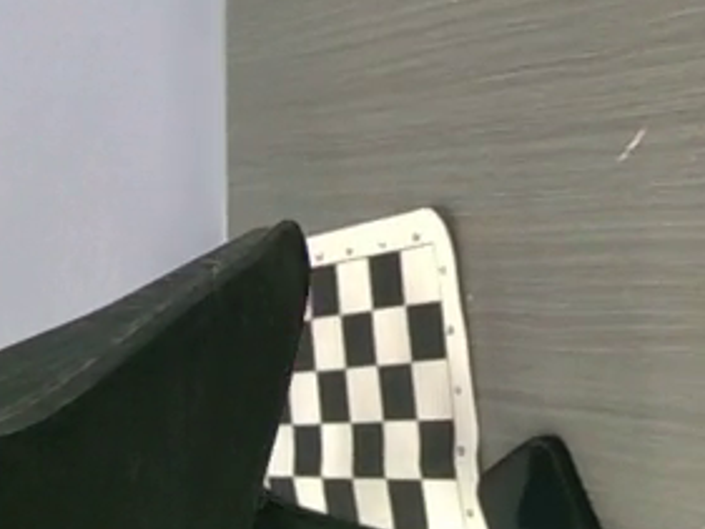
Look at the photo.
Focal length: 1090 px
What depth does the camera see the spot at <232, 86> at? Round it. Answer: Estimated at 91 centimeters.
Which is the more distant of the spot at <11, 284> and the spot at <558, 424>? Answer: The farther one is the spot at <11, 284>.
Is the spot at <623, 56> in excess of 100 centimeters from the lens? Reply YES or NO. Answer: NO.
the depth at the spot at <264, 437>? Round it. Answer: Its depth is about 15 centimeters.
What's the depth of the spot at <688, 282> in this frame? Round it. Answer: 55 centimeters or so.
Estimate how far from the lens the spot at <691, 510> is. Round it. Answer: The spot at <691, 510> sits about 55 centimeters away.
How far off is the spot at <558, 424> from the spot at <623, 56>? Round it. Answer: roughly 21 centimeters
